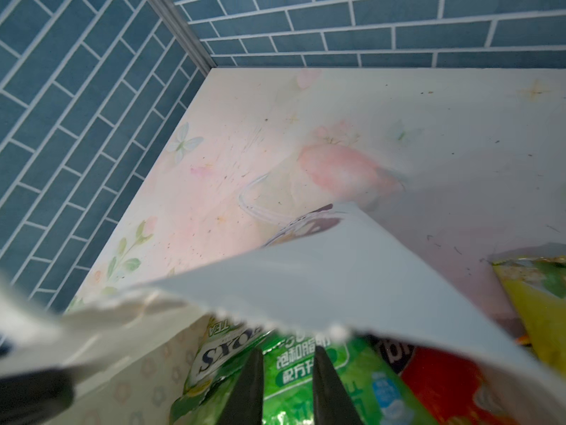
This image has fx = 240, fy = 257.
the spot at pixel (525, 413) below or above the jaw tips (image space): Below
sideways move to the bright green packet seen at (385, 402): Right by 45 mm
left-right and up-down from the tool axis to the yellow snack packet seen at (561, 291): Right by 238 mm, down by 51 mm
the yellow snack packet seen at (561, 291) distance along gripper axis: 92 mm
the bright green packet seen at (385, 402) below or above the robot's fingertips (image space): Below
